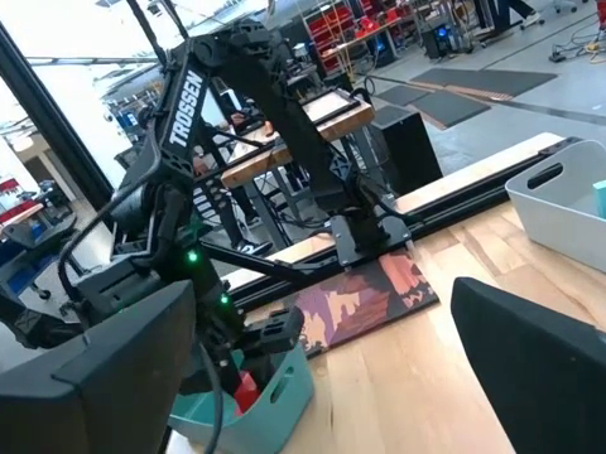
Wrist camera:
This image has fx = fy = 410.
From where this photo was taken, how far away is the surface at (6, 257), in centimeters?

346.8 centimeters.

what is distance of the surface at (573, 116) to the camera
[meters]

2.743 meters or so.

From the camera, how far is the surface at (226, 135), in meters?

About 2.053 meters from the camera.

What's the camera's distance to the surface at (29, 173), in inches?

About 163.2 inches from the camera.

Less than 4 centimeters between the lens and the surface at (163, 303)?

No

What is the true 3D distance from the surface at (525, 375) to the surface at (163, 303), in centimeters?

~7.4 centimeters

